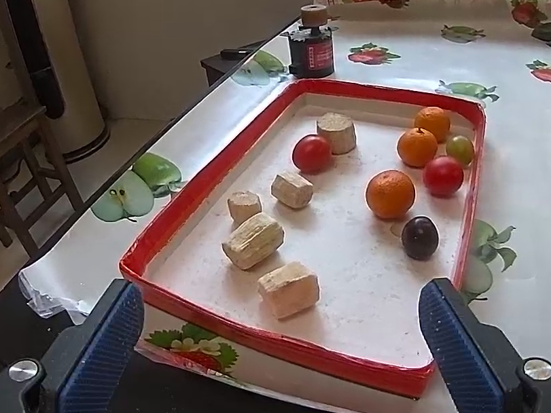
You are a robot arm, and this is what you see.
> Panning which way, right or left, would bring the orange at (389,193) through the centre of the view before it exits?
right
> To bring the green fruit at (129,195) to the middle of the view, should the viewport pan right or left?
left
